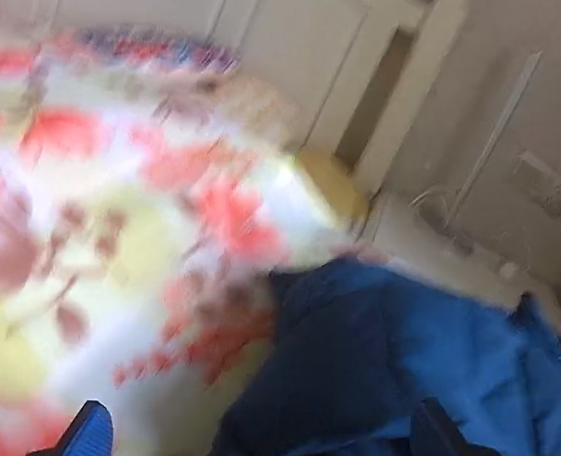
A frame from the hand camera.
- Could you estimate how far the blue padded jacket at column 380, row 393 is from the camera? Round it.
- Around 0.14 m.
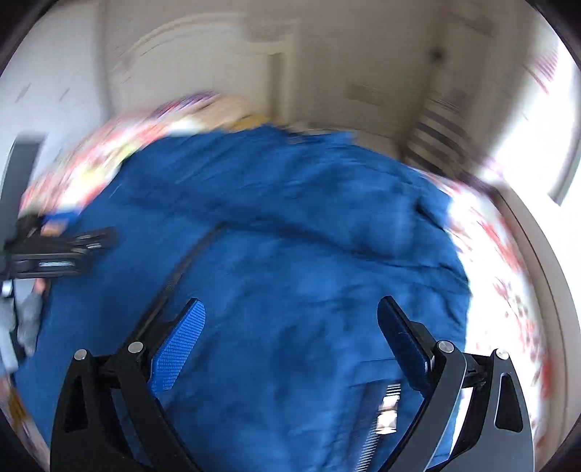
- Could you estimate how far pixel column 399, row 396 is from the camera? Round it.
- Around 0.12 m.
